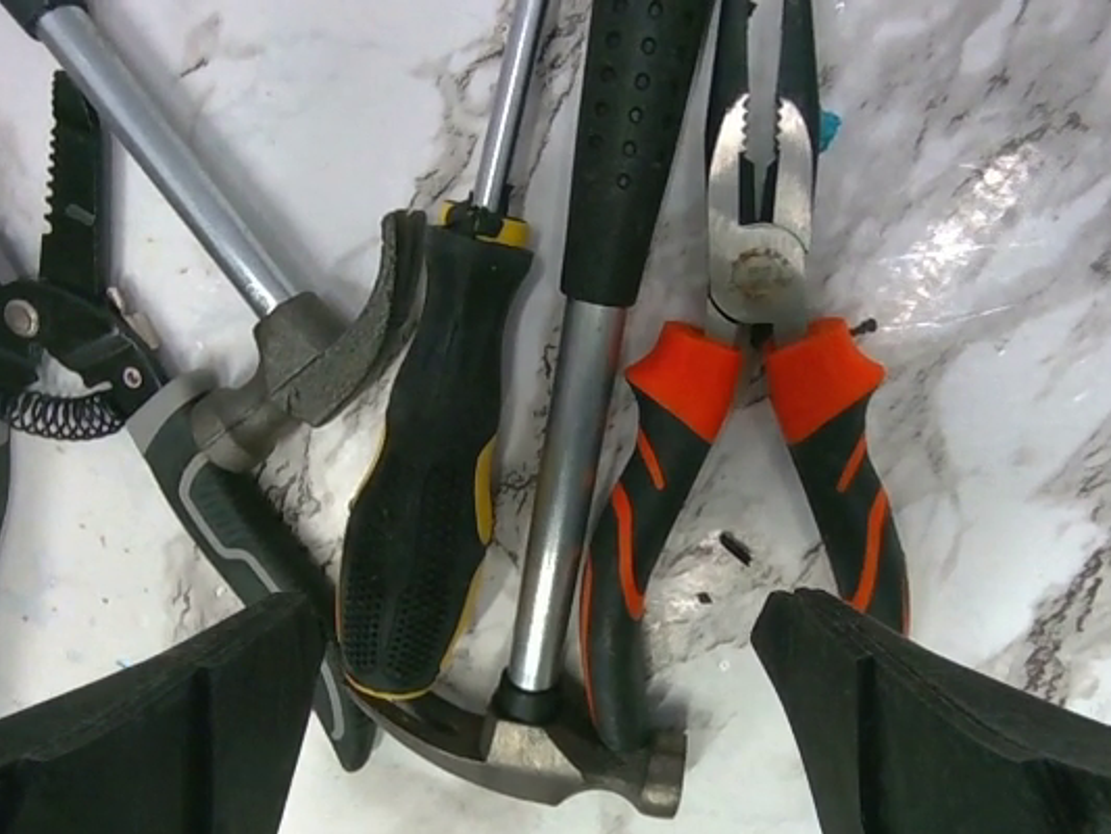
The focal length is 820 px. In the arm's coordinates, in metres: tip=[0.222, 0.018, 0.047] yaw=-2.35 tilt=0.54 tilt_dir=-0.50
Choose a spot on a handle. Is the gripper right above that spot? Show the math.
Handle: at (684, 380)
Where the gripper would land: (569, 560)
Offset right in the picture: about 0.022 m
Offset up in the picture: about 0.039 m
Picture right, in the arm's axes = (cos(yaw), sin(yaw)) = (cos(-2.35), sin(-2.35)) = (-0.703, -0.711)
Picture up, in the arm's axes = (-sin(yaw), cos(yaw)) = (0.711, -0.703)
Move = offset right * picture right + offset up * picture up = 0.022 * (-0.703, -0.711) + 0.039 * (0.711, -0.703) = (0.012, -0.043) m
Target = tip + move = (0.222, 0.018) + (0.012, -0.043) = (0.234, -0.025) m
Length of the move = sqrt(0.012^2 + (-0.043)^2) = 0.045 m
Lined up (within 0.02 m)? 0.045 >= 0.02, so no
